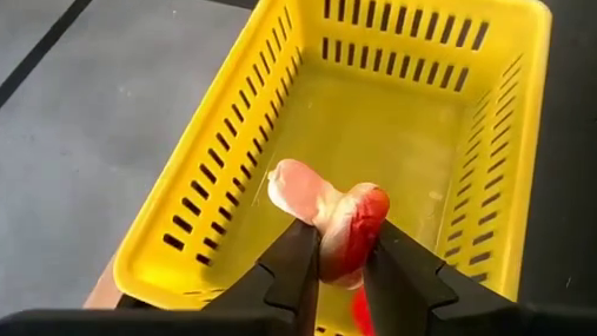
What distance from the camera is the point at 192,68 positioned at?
125.0 centimetres

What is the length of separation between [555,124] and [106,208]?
42.97 inches

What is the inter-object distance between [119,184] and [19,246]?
29.7cm

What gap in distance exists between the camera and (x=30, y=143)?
1.183m

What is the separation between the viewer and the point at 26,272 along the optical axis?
987 mm

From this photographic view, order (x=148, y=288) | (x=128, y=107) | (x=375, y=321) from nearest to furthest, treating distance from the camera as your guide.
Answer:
1. (x=375, y=321)
2. (x=148, y=288)
3. (x=128, y=107)

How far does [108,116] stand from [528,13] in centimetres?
125.9

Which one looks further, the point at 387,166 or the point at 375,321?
the point at 387,166

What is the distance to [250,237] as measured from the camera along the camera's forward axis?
0.557 ft

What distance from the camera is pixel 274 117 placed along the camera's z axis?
0.189m

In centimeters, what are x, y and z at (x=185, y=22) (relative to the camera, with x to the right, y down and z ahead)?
(-39.7, -51.0, 134.9)

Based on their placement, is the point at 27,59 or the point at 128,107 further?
the point at 27,59

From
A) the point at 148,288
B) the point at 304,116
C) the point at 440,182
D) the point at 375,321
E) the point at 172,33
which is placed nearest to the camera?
the point at 375,321

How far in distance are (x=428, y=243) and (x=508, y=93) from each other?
0.224ft

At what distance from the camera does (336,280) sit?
3.80 inches

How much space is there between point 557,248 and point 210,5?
4.699 feet

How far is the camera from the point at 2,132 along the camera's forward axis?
3.988ft

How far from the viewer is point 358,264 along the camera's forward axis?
0.094 metres

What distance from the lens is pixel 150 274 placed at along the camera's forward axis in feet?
0.404

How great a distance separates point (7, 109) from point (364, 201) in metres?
1.524

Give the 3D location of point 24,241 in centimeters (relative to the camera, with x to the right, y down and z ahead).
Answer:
(-73.6, 19.6, 103.2)

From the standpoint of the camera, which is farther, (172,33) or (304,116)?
(172,33)

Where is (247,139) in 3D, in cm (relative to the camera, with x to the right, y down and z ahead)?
(-2.2, -1.3, 17.0)
